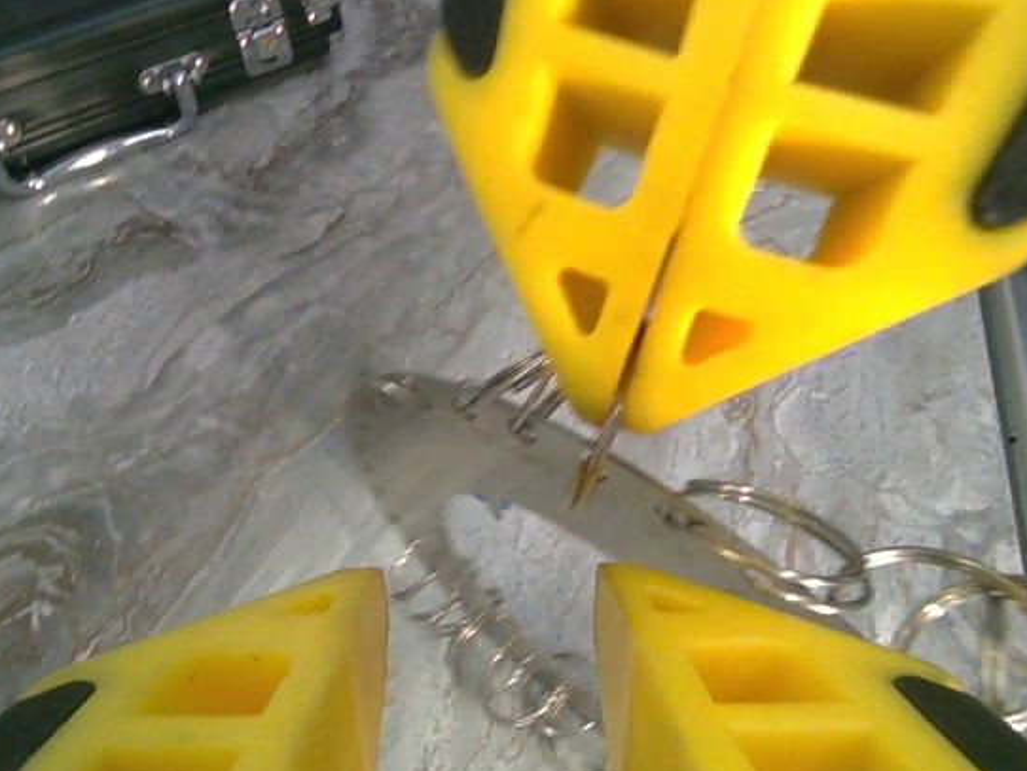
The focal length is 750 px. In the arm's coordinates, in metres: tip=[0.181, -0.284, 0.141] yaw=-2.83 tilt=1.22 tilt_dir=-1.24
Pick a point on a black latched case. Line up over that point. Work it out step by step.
Black latched case: at (31, 35)
Where the gripper would land: below the image
Gap right in the image ≈ -0.210 m
Gap up in the image ≈ 0.290 m
Image right, in the arm's axes = (cos(yaw), sin(yaw)) = (cos(-2.83), sin(-2.83)) = (-0.952, -0.307)
Image up, in the arm's axes = (-sin(yaw), cos(yaw)) = (0.307, -0.952)
Move = gap right × image right + gap up × image up = -0.210 × (-0.952, -0.307) + 0.290 × (0.307, -0.952) = (0.289, -0.212) m
Goal = tip + move = (0.181, -0.284) + (0.289, -0.212) = (0.470, -0.496) m
Distance to move = √(0.289² + (-0.212)²) = 0.358 m
Lined up before moving (within 0.02 m)? 0.358 ≥ 0.02, so no
